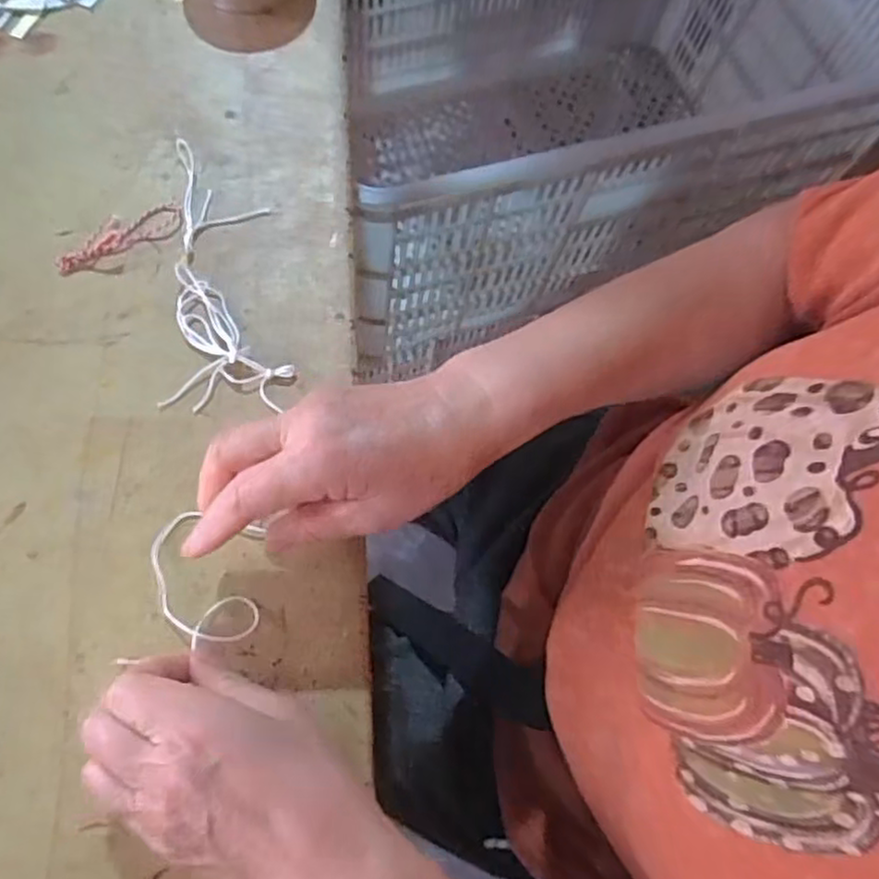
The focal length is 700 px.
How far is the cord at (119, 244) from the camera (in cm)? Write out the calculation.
Endpoints: (57, 264), (182, 211)
Real size ≈ 8.3 cm
Size in pixels = √((182 - 57)² + (264 - 211)²) = 136 px
Distance from the camera = focal length · real size / size in pixels = 700 · 8.3 / 136 = 42.7 cm
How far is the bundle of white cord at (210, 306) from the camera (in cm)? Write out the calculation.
Endpoints: (184, 139), (165, 408)
Real size ≈ 16.3 cm
Size in pixels = √((184 - 165)² + (408 - 139)²) = 270 px
Distance from the camera = focal length · real size / size in pixels = 700 · 16.3 / 270 = 42.3 cm
